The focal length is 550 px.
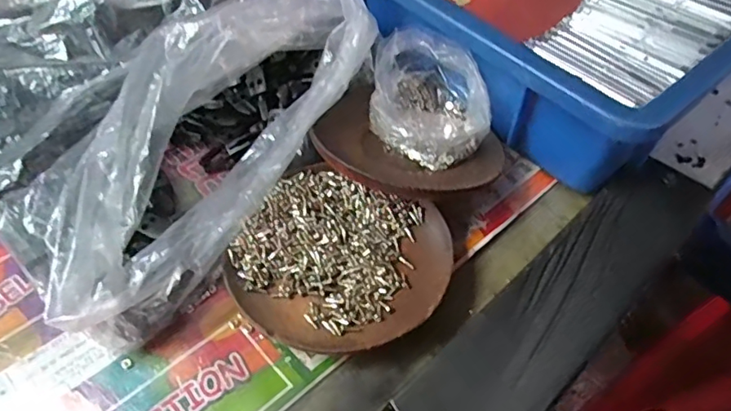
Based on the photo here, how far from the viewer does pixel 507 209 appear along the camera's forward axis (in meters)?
0.321

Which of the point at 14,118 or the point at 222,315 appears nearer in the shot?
the point at 222,315

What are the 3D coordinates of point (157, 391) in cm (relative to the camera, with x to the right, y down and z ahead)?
(-9.6, 8.5, 25.1)

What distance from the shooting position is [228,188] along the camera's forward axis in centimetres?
28.9

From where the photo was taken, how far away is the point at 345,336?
0.841 feet

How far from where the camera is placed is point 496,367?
0.255 meters

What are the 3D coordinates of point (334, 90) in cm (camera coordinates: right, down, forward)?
(-1.8, -6.7, 32.1)

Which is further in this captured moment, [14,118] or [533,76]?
[14,118]

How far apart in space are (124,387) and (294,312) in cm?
8.5

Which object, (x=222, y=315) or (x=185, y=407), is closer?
(x=185, y=407)

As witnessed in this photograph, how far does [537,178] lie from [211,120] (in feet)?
0.682

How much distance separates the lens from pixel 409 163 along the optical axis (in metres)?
0.319

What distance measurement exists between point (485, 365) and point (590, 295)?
7.1 centimetres

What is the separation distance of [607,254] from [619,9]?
189 millimetres

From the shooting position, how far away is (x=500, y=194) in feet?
1.080

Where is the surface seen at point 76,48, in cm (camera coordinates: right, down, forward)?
(-19.6, -10.6, 36.9)

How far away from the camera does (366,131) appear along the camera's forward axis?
337 mm

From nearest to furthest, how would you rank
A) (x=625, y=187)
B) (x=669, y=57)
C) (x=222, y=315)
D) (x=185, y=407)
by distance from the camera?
(x=185, y=407) < (x=222, y=315) < (x=625, y=187) < (x=669, y=57)

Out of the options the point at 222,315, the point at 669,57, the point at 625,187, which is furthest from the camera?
the point at 669,57

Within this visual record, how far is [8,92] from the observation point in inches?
13.13

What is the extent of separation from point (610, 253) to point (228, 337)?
8.11 inches

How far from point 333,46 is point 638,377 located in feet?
1.767

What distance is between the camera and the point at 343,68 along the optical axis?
329 millimetres
